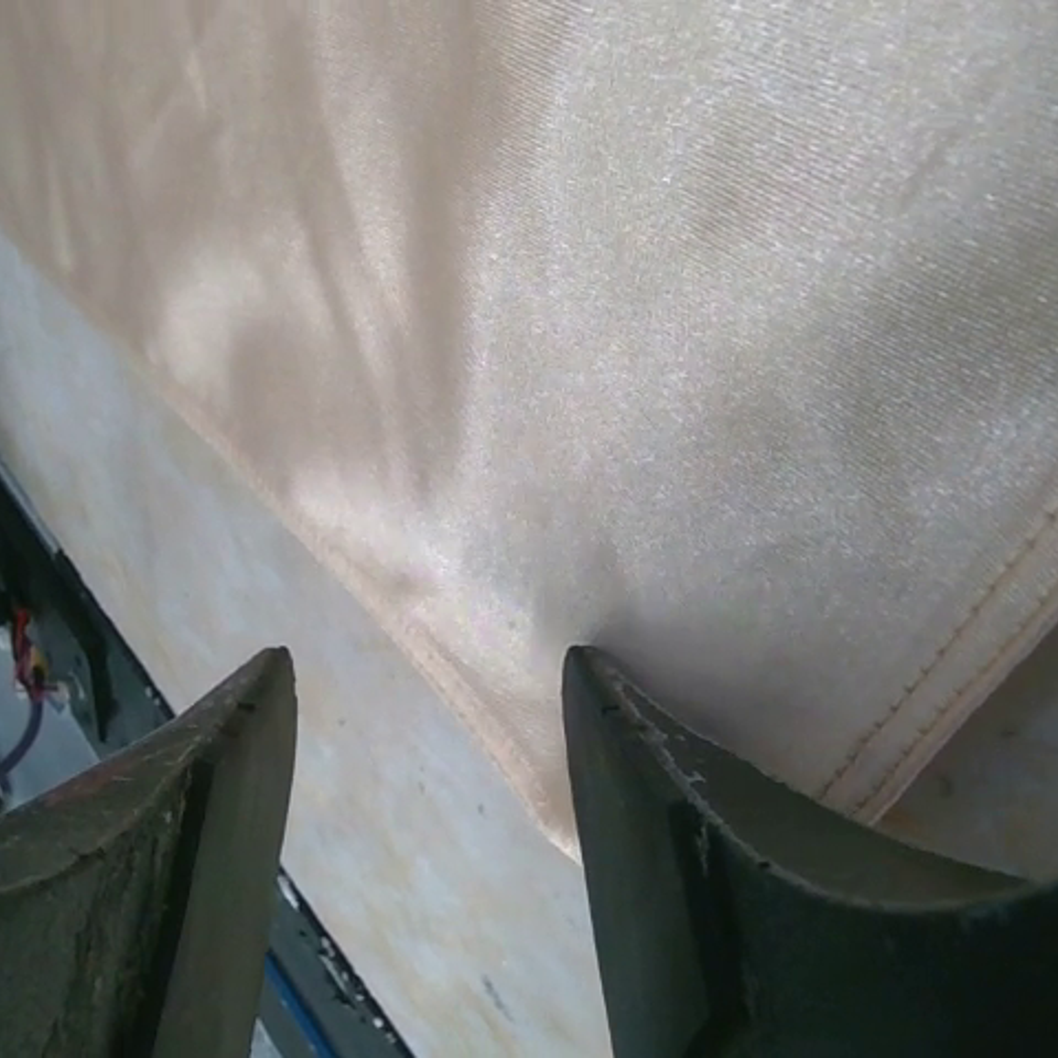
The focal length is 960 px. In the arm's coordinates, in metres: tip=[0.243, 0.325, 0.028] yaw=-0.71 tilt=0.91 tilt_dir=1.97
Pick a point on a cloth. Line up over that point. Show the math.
Cloth: at (715, 325)
Going straight down, the gripper lands at: (516, 623)
Error right in the image ≈ 0.031 m
Error up in the image ≈ 0.059 m
Image right, in the arm's axes = (cos(yaw), sin(yaw)) = (cos(-0.71), sin(-0.71)) = (0.758, -0.652)
Image up, in the arm's axes = (-sin(yaw), cos(yaw)) = (0.652, 0.758)
Move = error right × image right + error up × image up = 0.031 × (0.758, -0.652) + 0.059 × (0.652, 0.758) = (0.062, 0.025) m
Goal = tip + move = (0.243, 0.325) + (0.062, 0.025) = (0.305, 0.350) m
Length of the move = √(0.062² + 0.025²) = 0.067 m
Lined up to begin with (within 0.02 m)? 0.067 ≥ 0.02, so no
